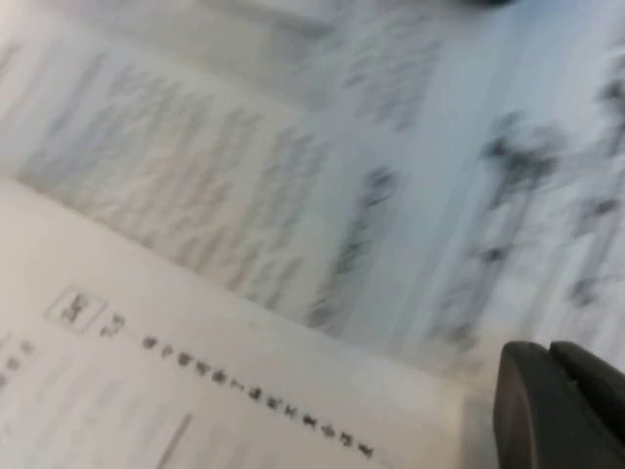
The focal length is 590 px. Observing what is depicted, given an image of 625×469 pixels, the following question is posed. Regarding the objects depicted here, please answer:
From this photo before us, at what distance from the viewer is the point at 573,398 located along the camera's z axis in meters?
0.089

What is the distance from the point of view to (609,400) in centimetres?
8.9

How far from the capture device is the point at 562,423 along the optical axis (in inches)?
3.23

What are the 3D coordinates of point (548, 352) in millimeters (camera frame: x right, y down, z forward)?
(43, 20, 107)

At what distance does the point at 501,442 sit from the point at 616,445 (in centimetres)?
3.6

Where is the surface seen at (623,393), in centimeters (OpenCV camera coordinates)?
(4.8, 2.3, 9.0)

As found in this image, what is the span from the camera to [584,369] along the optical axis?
98 mm

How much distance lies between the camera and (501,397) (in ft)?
0.364

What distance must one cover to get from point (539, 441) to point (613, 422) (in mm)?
16

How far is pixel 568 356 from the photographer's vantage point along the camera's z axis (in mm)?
104

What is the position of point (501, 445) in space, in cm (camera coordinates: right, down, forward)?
(3.6, 3.8, 11.0)

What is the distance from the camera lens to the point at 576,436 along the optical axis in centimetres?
7.9

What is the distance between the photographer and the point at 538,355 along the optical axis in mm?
105

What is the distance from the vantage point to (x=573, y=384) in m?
0.094
